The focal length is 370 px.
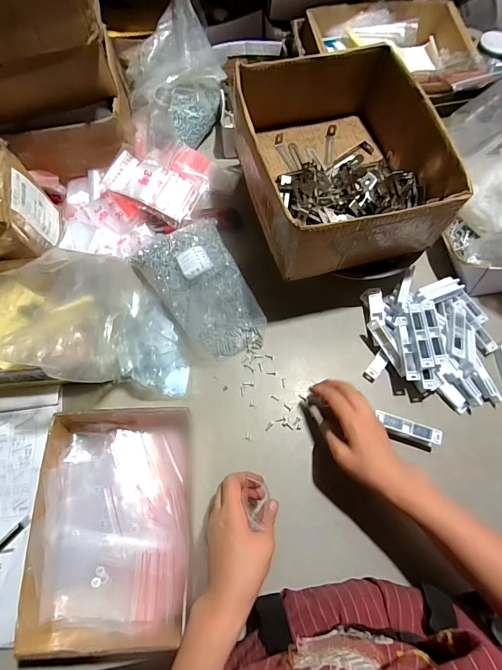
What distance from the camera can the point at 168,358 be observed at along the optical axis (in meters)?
0.557

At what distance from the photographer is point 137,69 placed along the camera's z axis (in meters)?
0.648

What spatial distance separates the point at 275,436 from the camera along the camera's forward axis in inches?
20.86

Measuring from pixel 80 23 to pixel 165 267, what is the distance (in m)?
0.317

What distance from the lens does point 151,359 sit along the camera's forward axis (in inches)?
21.72

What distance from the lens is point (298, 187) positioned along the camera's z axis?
1.878 feet

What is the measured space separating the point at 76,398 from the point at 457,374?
0.555 metres

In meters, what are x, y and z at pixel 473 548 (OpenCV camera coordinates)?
(0.228, 0.219, 0.377)

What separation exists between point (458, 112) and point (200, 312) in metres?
0.582

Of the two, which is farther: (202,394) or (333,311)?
(333,311)

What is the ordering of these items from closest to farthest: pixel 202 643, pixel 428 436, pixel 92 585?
pixel 202 643 < pixel 92 585 < pixel 428 436

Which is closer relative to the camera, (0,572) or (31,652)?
(31,652)

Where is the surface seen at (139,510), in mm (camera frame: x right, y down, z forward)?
(-140, 220, 461)

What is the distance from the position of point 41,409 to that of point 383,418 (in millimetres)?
483

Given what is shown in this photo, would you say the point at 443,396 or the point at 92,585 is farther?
the point at 443,396

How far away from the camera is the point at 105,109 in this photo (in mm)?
618

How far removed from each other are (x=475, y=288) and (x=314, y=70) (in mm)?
430

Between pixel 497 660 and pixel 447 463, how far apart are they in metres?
0.364

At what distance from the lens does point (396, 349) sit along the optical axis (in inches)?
21.43

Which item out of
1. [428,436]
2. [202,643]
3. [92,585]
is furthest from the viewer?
[428,436]

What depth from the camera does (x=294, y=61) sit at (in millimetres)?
557

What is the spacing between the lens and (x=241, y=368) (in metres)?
0.564

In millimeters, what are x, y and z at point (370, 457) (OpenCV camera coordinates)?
(140, 144, 432)
